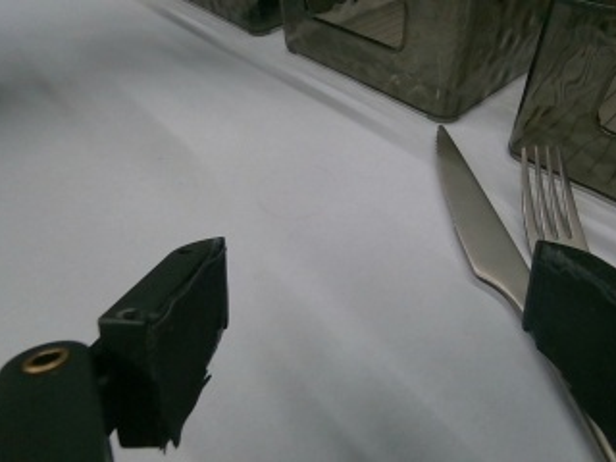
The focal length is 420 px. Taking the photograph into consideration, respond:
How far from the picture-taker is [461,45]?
0.652 ft

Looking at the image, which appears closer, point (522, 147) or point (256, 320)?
point (256, 320)

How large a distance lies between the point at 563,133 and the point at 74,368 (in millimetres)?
201

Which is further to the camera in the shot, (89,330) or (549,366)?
(89,330)

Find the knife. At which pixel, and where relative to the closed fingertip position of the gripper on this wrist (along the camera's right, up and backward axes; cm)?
(476, 226), offset (5.6, 0.9, -6.2)

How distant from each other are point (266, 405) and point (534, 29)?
9.73 inches

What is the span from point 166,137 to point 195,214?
0.234 feet

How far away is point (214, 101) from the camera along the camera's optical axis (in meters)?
0.27

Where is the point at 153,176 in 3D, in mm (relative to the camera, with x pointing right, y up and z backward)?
(-80, 29, -223)

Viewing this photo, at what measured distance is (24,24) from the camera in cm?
39.1

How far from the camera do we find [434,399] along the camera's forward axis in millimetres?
130

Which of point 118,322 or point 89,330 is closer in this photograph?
point 118,322

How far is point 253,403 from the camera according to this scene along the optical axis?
13.5cm

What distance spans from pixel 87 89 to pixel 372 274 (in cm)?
24.8

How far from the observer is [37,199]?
0.716ft

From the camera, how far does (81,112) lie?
27.5 centimetres

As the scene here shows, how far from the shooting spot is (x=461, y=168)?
0.648ft

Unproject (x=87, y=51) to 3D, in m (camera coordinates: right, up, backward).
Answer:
(-0.173, 0.142, -0.340)
